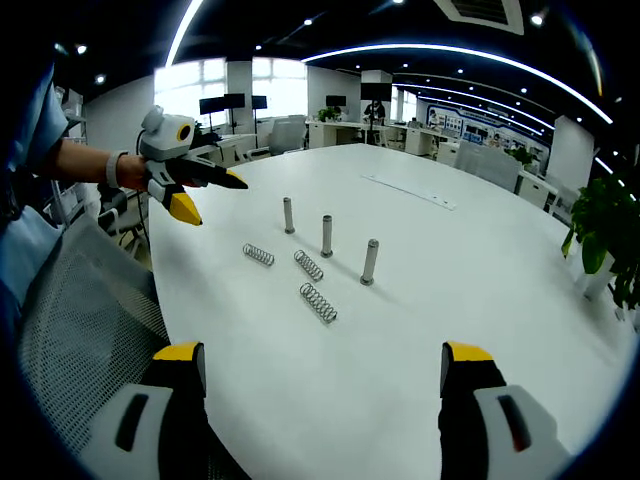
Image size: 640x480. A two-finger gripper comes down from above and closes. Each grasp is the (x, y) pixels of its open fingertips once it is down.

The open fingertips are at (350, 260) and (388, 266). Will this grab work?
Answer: Yes

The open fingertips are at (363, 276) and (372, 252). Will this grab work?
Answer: Yes

